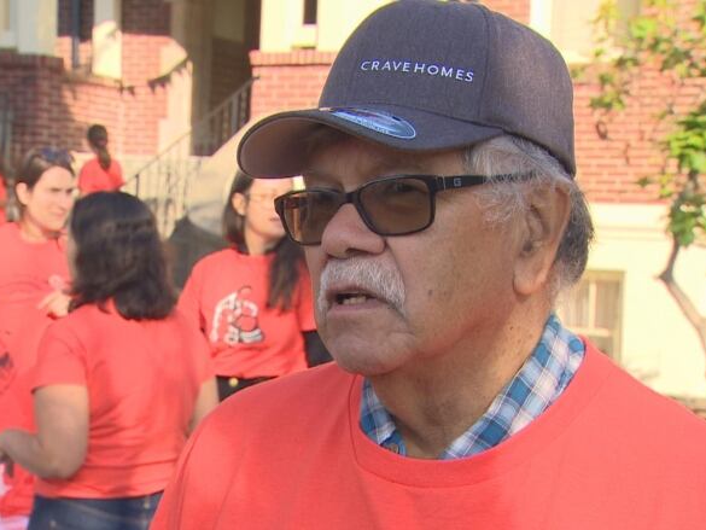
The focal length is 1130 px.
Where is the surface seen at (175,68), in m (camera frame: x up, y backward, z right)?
(2.47, -14.18, -2.23)

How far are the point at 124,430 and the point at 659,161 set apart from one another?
19.1ft

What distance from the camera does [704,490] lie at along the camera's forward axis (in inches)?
61.6

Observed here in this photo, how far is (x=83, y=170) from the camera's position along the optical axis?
1061cm

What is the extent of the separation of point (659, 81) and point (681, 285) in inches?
67.4

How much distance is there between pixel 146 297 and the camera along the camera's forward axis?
12.3 ft

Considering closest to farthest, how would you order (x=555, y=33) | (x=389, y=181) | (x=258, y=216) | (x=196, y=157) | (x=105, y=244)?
(x=389, y=181), (x=105, y=244), (x=258, y=216), (x=555, y=33), (x=196, y=157)

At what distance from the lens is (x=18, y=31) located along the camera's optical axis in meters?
12.9

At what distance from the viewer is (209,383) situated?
4.02 m

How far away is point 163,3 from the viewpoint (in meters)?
13.9

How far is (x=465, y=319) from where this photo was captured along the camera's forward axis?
170 cm

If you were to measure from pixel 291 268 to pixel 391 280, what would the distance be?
333 cm

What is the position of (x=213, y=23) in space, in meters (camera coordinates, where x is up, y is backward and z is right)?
(3.24, -15.18, -1.88)

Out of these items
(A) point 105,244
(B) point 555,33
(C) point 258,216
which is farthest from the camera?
(B) point 555,33

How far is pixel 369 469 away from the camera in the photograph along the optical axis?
170 centimetres

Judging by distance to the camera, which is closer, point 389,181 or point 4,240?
point 389,181

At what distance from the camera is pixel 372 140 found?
1598 millimetres

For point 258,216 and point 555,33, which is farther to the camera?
point 555,33

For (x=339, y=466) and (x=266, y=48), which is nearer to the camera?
(x=339, y=466)

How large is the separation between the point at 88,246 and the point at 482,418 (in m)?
2.29

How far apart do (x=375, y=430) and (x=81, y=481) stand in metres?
2.08

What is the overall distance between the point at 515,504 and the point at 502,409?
19 centimetres

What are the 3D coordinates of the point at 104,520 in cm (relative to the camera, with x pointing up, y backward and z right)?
(-83, -366, -81)
